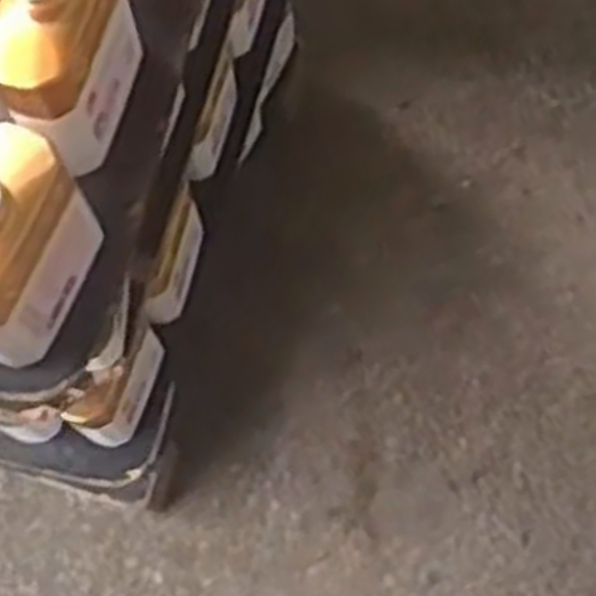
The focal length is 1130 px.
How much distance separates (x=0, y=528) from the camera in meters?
1.424

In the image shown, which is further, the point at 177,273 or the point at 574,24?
the point at 574,24

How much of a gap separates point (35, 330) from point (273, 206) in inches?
30.80

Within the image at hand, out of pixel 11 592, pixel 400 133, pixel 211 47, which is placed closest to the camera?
pixel 211 47

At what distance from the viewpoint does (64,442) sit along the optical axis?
1140mm

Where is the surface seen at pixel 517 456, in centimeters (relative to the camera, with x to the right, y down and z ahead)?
(27.4, 19.8, 141.9)

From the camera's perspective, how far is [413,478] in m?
1.418

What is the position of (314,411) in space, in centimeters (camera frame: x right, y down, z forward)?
(2.1, 14.4, 144.0)

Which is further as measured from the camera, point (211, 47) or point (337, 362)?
point (337, 362)

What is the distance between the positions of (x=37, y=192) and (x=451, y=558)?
89.3 cm

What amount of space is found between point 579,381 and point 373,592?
0.370 metres

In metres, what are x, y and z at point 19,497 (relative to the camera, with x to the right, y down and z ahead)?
(-0.351, 0.252, 1.439)

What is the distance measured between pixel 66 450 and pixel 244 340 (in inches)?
14.50

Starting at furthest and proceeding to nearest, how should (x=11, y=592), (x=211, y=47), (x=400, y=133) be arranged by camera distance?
1. (x=400, y=133)
2. (x=11, y=592)
3. (x=211, y=47)

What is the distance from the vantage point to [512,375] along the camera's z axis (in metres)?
1.454

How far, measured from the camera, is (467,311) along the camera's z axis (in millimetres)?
1478

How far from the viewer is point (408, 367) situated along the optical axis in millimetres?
1456

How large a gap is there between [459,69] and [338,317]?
1.323 ft

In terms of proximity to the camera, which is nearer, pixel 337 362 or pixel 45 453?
pixel 45 453

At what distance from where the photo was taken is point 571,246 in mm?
1534

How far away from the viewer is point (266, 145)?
4.901 feet

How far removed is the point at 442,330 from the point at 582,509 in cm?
28.1

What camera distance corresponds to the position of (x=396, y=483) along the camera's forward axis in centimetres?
141.7
